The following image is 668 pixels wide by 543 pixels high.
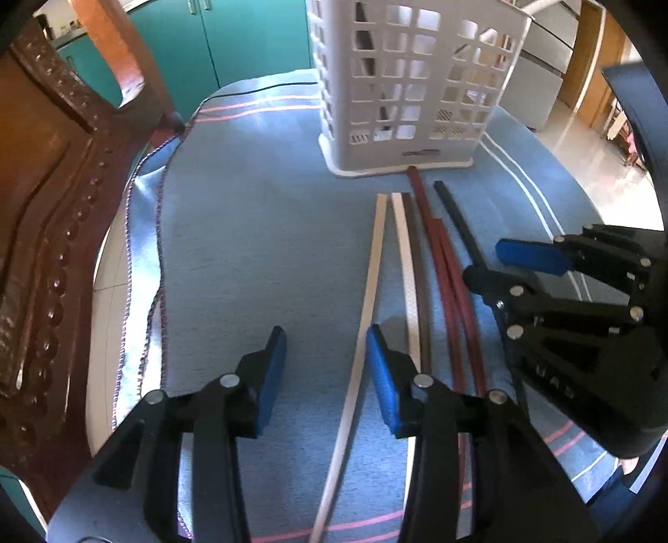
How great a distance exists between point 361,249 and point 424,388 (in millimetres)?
96

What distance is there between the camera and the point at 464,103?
132 mm

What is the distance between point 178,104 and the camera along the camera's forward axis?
0.891m

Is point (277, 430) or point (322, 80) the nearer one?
point (277, 430)

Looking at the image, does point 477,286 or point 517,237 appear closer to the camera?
point 477,286

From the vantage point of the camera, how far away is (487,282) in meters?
0.118

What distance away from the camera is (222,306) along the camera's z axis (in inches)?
5.03

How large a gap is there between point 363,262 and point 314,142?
122 millimetres

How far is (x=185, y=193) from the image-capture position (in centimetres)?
15.4

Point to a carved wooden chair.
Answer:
(49, 208)

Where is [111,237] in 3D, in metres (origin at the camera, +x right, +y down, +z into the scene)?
(-0.811, -0.124, 0.727)

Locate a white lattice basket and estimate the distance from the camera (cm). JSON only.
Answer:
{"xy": [408, 83], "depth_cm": 11.8}

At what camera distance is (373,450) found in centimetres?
10.2

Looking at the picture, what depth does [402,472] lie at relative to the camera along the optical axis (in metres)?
0.094

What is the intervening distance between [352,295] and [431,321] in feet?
0.154

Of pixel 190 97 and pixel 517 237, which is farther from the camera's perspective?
pixel 190 97

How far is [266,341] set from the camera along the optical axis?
124 millimetres

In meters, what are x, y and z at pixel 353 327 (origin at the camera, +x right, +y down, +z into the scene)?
(0.016, 0.030, 0.131)

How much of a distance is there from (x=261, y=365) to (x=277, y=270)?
0.066m

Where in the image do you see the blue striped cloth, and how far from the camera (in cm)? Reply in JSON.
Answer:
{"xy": [249, 208], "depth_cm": 16.2}
